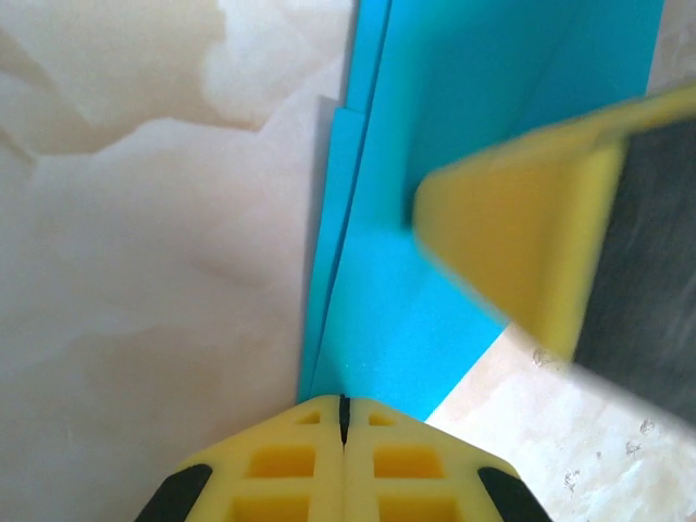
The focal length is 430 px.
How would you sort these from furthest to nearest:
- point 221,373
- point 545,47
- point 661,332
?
point 545,47 > point 221,373 > point 661,332

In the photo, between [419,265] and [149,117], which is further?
[419,265]

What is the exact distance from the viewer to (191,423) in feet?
0.263

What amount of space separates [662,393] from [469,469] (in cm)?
3.1

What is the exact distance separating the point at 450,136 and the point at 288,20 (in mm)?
42

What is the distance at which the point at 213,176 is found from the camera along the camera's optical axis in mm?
74

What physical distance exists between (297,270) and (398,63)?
0.150 feet

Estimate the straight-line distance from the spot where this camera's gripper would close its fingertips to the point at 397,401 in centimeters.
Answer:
1.6

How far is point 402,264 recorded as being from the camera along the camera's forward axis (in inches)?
3.74

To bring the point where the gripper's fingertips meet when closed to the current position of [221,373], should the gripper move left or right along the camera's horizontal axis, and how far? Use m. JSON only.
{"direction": "left", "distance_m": 0.024}

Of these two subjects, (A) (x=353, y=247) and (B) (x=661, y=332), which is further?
(A) (x=353, y=247)

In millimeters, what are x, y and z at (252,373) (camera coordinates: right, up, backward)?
(-17, -21, -84)

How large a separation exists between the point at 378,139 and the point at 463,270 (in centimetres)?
3.1

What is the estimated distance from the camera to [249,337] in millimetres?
82

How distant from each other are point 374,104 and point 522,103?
0.043 metres

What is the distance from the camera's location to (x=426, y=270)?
9.8 cm

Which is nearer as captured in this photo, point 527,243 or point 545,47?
point 527,243

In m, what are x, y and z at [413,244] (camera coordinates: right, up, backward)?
(0.016, 0.005, -0.095)

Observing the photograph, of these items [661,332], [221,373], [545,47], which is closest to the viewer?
[661,332]

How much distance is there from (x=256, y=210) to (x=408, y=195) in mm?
33

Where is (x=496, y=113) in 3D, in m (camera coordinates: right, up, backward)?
(0.037, 0.035, -0.100)

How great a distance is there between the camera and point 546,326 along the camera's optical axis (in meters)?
0.066

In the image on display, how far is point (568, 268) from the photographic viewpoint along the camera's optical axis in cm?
6.2

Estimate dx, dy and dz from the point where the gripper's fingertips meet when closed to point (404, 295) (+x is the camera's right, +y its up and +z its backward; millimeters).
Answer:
(13, 27, -3)

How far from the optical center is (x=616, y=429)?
0.157 metres

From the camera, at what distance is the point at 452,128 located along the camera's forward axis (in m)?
0.094

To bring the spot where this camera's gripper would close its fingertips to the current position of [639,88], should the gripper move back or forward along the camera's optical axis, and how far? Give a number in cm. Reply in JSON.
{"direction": "forward", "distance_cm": 3.0}
